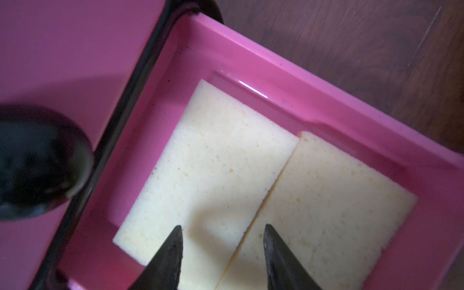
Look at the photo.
[request] Check the distance from my fingertips to the pink plastic drawer at x=313, y=105. In mm, please.
[reply] Approximately 92 millimeters.
